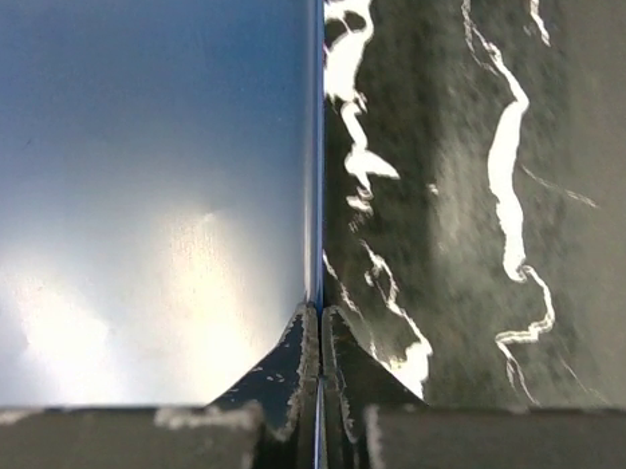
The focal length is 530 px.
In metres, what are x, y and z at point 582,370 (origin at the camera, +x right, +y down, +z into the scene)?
(0.082, 0.041, 0.155)

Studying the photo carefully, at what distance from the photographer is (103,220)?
0.146 metres

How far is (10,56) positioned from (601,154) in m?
0.156

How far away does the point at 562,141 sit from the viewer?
13.7 cm

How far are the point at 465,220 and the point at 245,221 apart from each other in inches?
2.38

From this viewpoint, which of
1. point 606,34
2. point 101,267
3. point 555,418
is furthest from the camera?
point 101,267

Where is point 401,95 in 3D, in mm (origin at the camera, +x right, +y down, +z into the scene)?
(23, -36, 136)

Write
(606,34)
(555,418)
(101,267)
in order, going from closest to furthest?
(555,418)
(606,34)
(101,267)

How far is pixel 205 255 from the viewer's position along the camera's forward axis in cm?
14.7

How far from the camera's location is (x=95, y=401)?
0.162m

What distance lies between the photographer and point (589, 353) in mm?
154

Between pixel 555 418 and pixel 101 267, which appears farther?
pixel 101 267

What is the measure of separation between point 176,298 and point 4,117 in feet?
0.215

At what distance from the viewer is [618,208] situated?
0.463 ft

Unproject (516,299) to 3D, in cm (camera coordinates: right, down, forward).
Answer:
(5.9, 1.9, 15.0)

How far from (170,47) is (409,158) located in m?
0.067

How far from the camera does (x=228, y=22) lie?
0.131m

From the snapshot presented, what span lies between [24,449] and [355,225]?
0.118m

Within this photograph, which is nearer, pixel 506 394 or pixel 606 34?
pixel 606 34

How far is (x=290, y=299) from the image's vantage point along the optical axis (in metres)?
0.151

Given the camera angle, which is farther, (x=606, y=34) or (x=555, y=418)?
(x=606, y=34)

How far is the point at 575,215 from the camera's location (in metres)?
0.142

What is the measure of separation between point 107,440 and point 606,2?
145 mm
